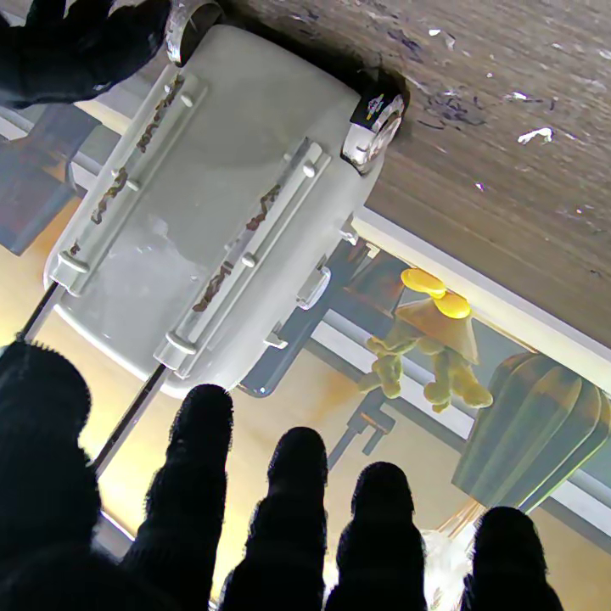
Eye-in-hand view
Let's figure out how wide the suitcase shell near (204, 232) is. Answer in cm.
20.3 centimeters
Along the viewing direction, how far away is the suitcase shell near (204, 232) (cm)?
35.9 centimeters
